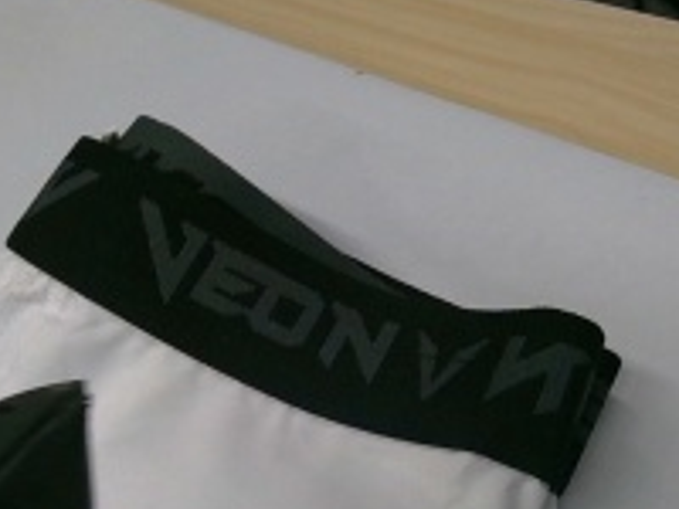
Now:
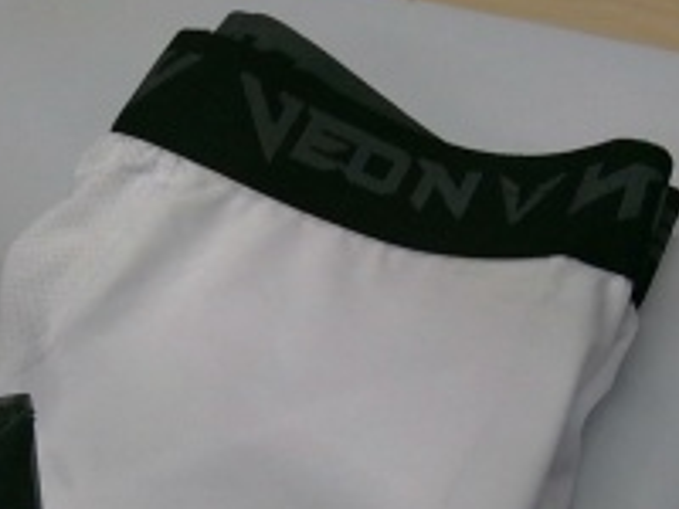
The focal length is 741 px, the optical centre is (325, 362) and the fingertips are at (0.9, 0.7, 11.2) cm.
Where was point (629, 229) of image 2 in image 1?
[547, 425]
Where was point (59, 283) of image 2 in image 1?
out of view
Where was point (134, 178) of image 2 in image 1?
[23, 307]
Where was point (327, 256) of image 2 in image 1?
[226, 414]
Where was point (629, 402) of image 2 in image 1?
out of view
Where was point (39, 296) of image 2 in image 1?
out of view
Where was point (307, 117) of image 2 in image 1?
[210, 251]
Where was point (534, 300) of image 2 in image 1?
[440, 501]
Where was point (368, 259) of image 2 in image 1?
[269, 422]
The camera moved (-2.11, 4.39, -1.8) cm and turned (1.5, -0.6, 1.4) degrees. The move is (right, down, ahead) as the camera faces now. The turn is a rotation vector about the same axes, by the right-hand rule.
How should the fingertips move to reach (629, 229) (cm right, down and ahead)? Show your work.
In image 1: (547, 425)
Lens distortion: small
With the camera's turn undone = (547, 425) rotated by (-1.5, 0.6, -1.4) degrees = (558, 439)
Parallax in y = 439 − 229 = 210 px
Pixels from centre = 439 − 362 = 77 px
Depth = (focal length × move down − pixels from centre × move ahead) ÷ parallax = (741 × 4.39 − 77 × (-1.8)) ÷ 210 = (3252.99 − (-138.6)) ÷ 210 = 3391.59 ÷ 210 = 16.2 cm
Right of the camera = (x − centre x) × depth ÷ focal length = (629 − 325) × 16.2 ÷ 741 = 6.6 cm
Down from the camera = (y − centre y) × depth ÷ focal length = (229 − 362) × 16.2 ÷ 741 = -2.9 cm
Offset = (right, down, depth) − fingertips = (6.6, -2.9, 16.2) − (0.9, 0.7, 11.2) = (5.7, -3.6, 5.0) cm
If I closed now, would that point be between the fingertips? no
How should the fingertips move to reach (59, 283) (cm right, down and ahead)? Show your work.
In image 1: out of view, so can't triangulate
Depth by eye ≈ 20.8 cm
Right of the camera = (x − centre x) × depth ÷ focal length = (59 − 325) × 20.8 ÷ 741 = -7.5 cm
Down from the camera = (y − centre y) × depth ÷ focal length = (283 − 362) × 20.8 ÷ 741 = -2.2 cm
Offset = (right, down, depth) − fingertips = (-7.5, -2.2, 20.8) − (0.9, 0.7, 11.2) = (-8.4, -2.9, 9.6) cm
If I closed now, would that point be between the fingertips? no
